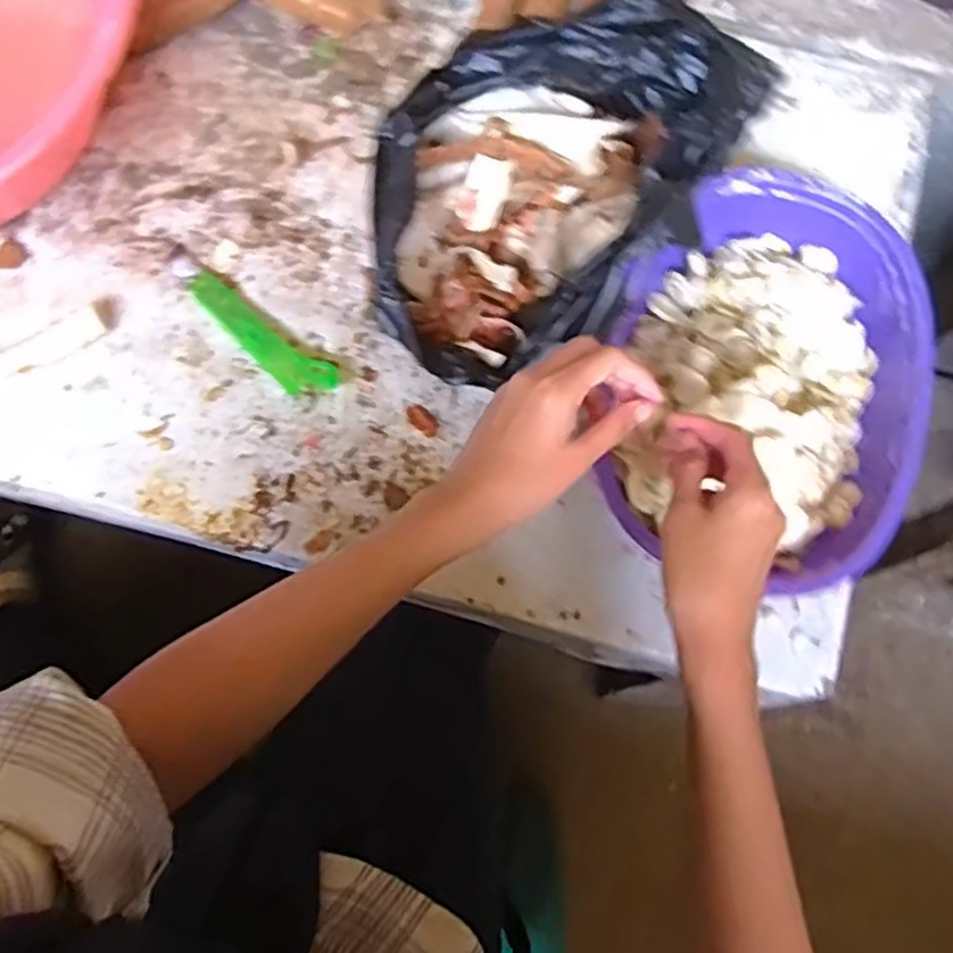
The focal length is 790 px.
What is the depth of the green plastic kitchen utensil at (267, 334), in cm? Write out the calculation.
Edges: (171, 261), (339, 385)
Actual size ≈ 15.9 cm
Size in pixels = √((339 - 171)² + (385 - 261)²) = 209 px
Depth = focal length · actual size / size in pixels = 790 · 15.9 / 209 = 60.1 cm
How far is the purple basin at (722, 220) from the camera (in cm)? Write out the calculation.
Edges: (770, 168), (770, 594)
Actual size ≈ 30.2 cm
Size in pixels = 594 - 168 = 426 px
Depth = focal length · actual size / size in pixels = 790 · 30.2 / 426 = 56.0 cm
